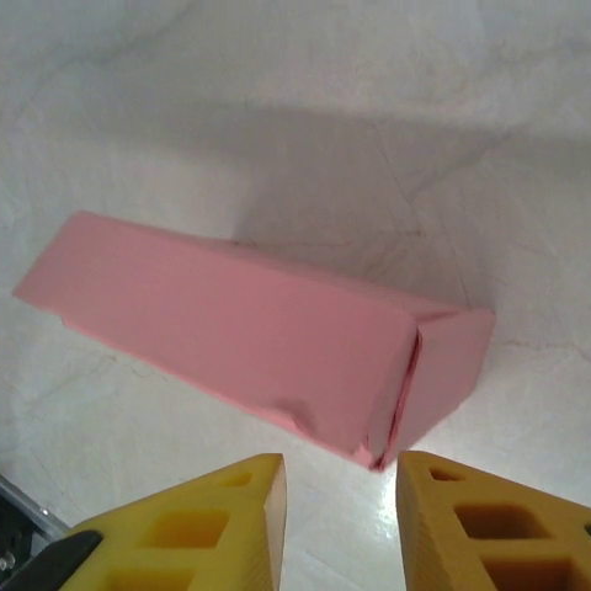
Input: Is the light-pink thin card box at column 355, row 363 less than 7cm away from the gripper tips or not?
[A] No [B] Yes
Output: B
